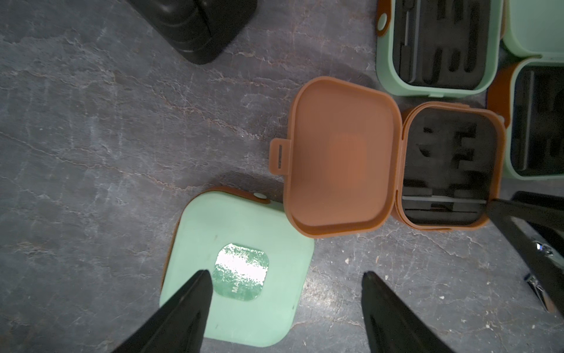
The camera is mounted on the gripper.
(1) How far away along the pointing direction is the shiny green sticker at x=240, y=271 from the gripper fingertips?
1) 2 cm
2) 15 cm
3) 4 cm
4) 8 cm
Solution: 3
(2) Where does the closed mint case at x=244, y=223 sit, left or right, with respect to the gripper?
1) left
2) right
Solution: 1
(3) Which side would I find the shiny green sticker at x=240, y=271 on relative to my fingers, left or right?
1) right
2) left
Solution: 2
(4) From the fingertips, how far forward (along the gripper axis) is the closed mint case at x=244, y=223?
1) 21 cm
2) 42 cm
3) 11 cm
4) 6 cm
Solution: 4
